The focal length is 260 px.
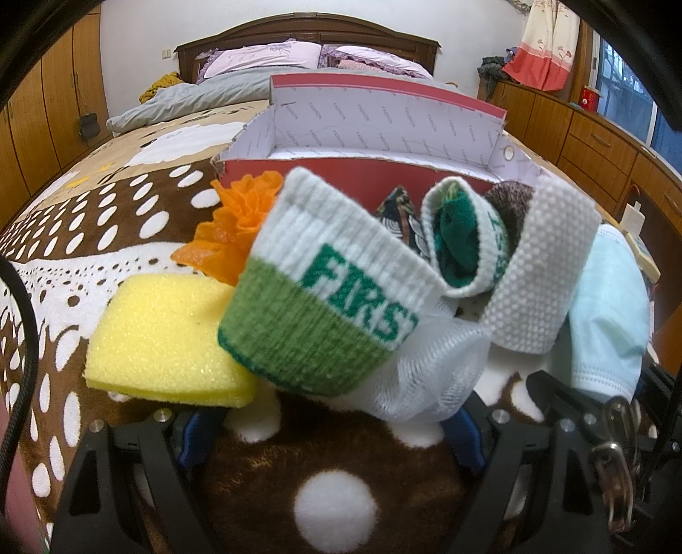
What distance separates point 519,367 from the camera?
95 mm

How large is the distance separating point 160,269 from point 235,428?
10.2 centimetres

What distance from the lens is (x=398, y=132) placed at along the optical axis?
0.832 feet

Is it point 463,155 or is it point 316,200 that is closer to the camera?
point 316,200

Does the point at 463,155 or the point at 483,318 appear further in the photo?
the point at 463,155

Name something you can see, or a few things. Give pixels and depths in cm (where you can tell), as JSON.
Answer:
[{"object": "orange mesh flower", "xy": [238, 221]}, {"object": "rolled sock", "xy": [464, 247], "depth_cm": 9.9}, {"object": "white dotted cloth", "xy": [541, 264], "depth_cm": 8.1}, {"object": "yellow sponge", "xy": [162, 341], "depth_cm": 7.2}, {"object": "open red box", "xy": [383, 111], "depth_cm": 23.4}]

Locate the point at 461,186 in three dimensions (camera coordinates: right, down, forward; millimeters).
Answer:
(57, -45, 97)

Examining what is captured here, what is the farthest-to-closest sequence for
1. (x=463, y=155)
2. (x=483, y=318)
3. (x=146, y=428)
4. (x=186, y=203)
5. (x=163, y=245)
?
(x=463, y=155) → (x=186, y=203) → (x=163, y=245) → (x=483, y=318) → (x=146, y=428)

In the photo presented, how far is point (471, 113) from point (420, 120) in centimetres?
6.5

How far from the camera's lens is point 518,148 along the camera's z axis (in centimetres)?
20.3

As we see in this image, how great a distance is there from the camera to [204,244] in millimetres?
73

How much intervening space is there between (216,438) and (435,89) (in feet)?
1.10

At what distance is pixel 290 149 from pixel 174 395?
0.902 ft

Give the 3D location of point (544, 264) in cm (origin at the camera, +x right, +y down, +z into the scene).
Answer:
(8.9, -1.1, 8.1)

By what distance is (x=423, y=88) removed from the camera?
20.5 centimetres

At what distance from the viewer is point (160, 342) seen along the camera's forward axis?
0.07 meters

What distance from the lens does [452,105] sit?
0.21 m

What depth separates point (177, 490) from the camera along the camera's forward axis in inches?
1.58
